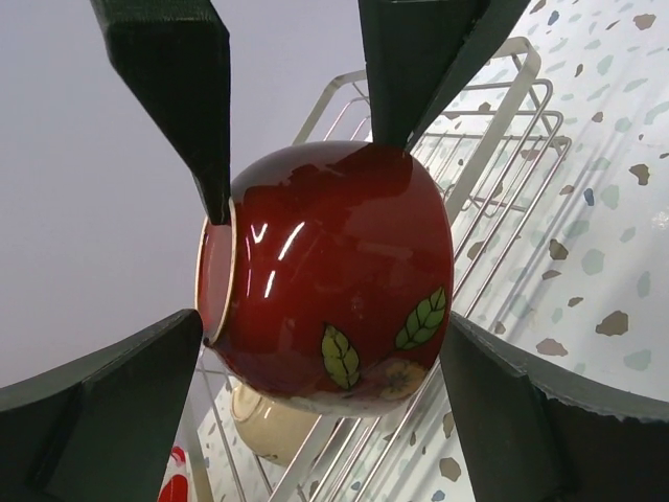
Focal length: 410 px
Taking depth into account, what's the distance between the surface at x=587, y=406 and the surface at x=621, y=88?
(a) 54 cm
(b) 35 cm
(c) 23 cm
(b) 35 cm
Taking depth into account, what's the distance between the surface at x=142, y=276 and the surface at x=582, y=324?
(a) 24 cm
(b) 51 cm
(b) 51 cm
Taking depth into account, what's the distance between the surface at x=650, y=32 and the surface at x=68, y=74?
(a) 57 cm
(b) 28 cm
(a) 57 cm
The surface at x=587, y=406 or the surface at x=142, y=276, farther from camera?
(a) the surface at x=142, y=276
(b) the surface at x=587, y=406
(a) the surface at x=142, y=276
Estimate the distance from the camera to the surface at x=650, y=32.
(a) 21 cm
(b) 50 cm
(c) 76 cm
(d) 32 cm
(d) 32 cm
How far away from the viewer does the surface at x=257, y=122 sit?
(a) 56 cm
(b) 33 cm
(a) 56 cm
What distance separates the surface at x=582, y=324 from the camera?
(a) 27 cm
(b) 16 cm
(a) 27 cm
